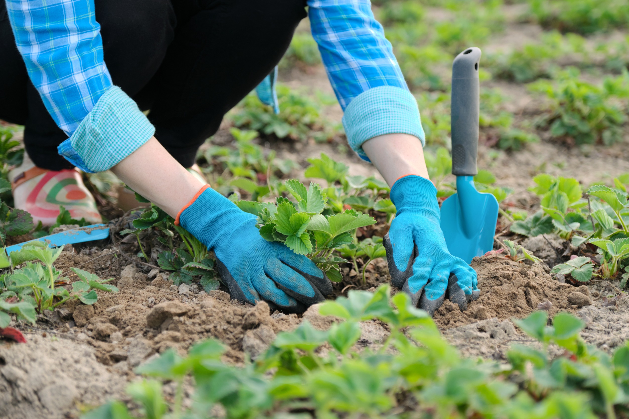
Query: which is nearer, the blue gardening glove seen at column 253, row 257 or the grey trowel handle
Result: The blue gardening glove
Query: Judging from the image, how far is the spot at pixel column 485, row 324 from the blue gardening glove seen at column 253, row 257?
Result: 0.255 m
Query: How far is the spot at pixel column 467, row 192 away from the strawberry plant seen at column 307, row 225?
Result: 0.254 m
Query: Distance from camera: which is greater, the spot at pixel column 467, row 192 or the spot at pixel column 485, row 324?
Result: The spot at pixel column 467, row 192
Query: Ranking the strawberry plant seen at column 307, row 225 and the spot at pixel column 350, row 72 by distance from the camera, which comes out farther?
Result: The spot at pixel column 350, row 72
